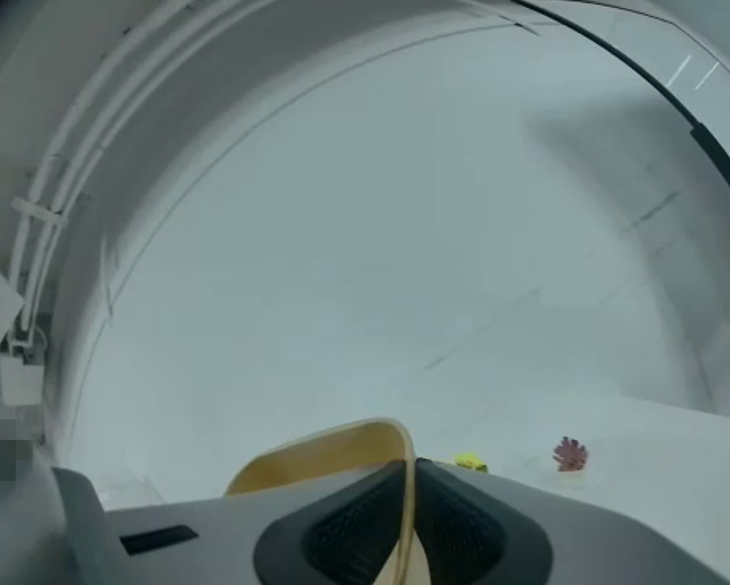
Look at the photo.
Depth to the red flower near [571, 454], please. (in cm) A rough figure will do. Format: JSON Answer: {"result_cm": 23}
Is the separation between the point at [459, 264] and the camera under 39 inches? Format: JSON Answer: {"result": true}
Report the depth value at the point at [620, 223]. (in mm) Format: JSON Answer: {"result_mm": 419}
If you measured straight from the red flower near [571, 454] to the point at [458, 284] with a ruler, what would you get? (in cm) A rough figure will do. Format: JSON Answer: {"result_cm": 41}
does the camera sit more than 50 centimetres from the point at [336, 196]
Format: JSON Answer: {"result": true}
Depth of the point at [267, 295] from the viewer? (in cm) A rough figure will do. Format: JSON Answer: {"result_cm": 67}
